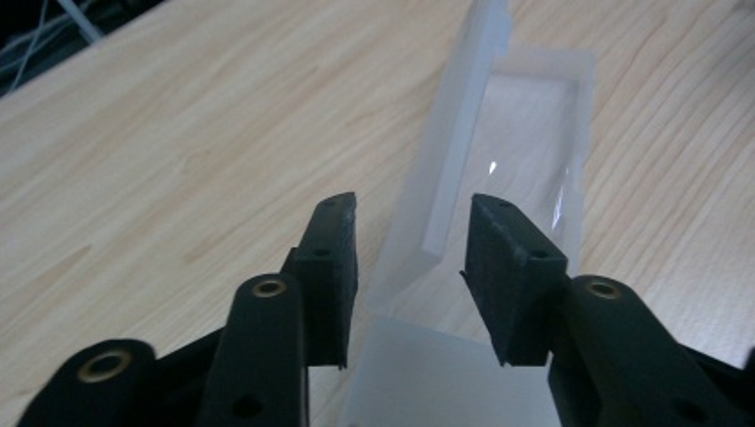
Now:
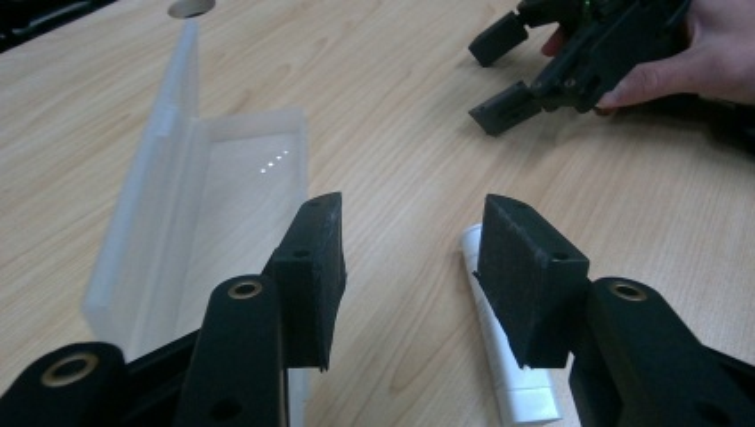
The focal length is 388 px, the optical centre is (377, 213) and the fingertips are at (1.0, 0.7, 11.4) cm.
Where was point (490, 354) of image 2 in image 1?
out of view
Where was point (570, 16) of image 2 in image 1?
out of view
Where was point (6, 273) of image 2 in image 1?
[227, 246]
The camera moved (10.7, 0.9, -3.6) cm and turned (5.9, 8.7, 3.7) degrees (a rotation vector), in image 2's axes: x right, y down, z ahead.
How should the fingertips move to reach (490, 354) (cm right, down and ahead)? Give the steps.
In image 1: out of view, so can't triangulate
Estimated depth ≈ 16.8 cm
Right of the camera = (x − centre x) × depth / focal length = (490 − 377) × 16.8 / 388 = 4.9 cm
Down from the camera = (y − centre y) × depth / focal length = (354 − 213) × 16.8 / 388 = 6.1 cm
Offset = (right, down, depth) − fingertips = (4.9, 6.1, 16.8) − (1.0, 0.7, 11.4) = (3.9, 5.4, 5.4) cm
Would the fingertips close on that exact spot? no
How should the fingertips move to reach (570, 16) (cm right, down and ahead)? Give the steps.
In image 1: out of view, so can't triangulate
Estimated depth ≈ 25.7 cm
Right of the camera ≈ 12.9 cm
Down from the camera ≈ -13.2 cm
Offset = (right, down, depth) − fingertips = (12.9, -13.2, 25.7) − (1.0, 0.7, 11.4) = (11.9, -13.9, 14.3) cm
Would the fingertips close on that exact spot? no
